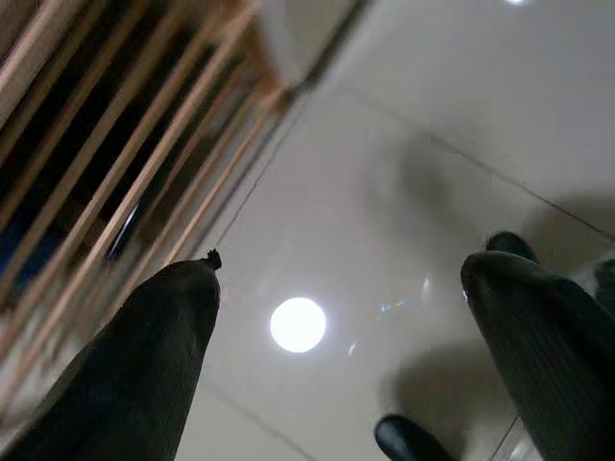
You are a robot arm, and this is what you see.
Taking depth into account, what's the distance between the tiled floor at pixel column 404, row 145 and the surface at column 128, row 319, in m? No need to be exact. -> Approximately 0.65 meters.
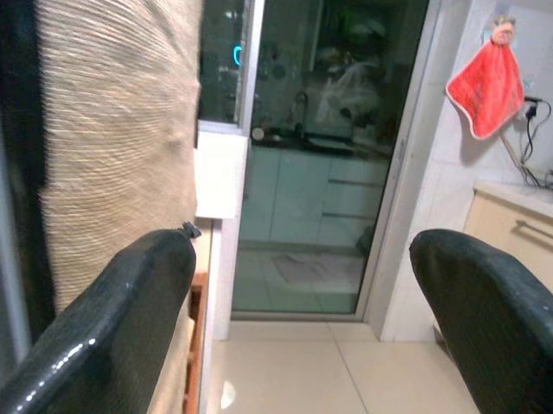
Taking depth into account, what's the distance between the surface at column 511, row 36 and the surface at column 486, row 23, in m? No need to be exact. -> Approximately 0.08 meters.
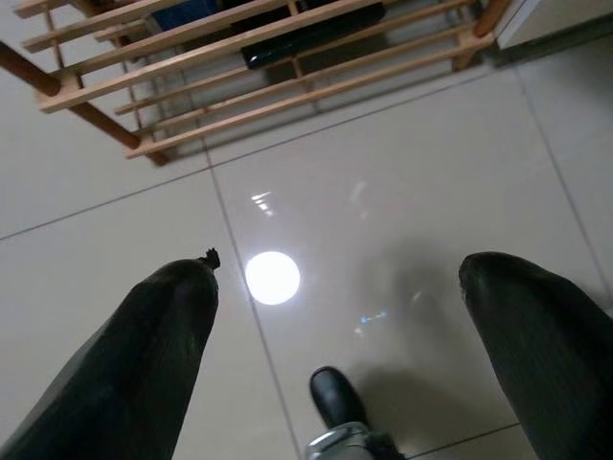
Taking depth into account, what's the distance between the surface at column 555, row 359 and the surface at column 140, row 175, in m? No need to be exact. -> Approximately 0.75 meters.
